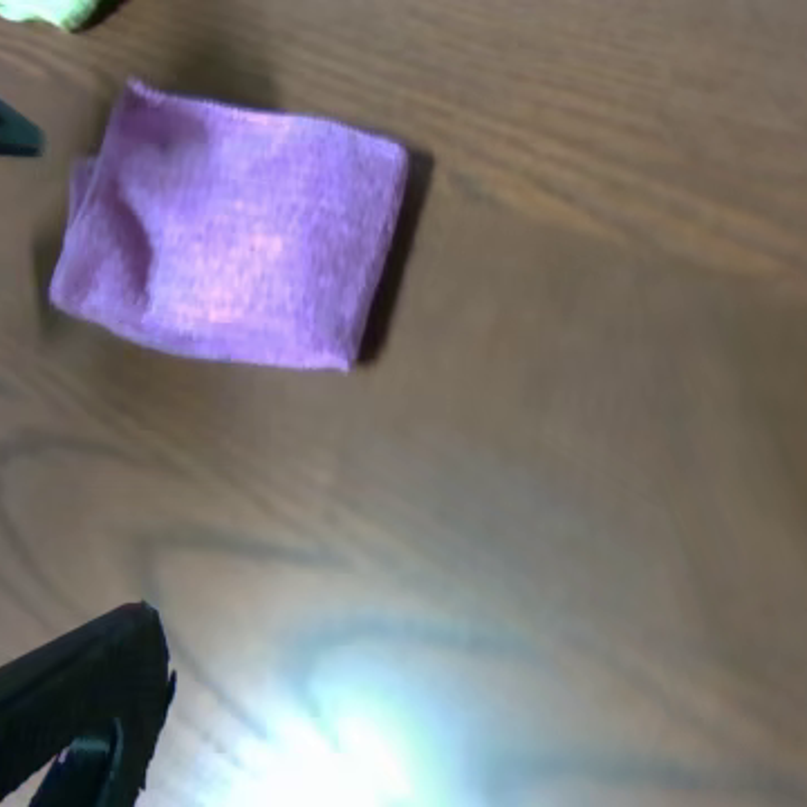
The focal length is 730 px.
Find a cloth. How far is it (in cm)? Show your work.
Location: (236, 200)
Endpoints: (71, 200), (381, 264)
Size in the image = √((381 − 71)² + (264 − 200)²) = 317 px
True size ≈ 15.4 cm
Distance from the camera = focal length × true size / size in the image = 730 × 15.4 / 317 = 35.5 cm
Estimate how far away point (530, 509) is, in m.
0.30
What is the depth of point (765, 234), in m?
0.31
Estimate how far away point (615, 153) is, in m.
0.34
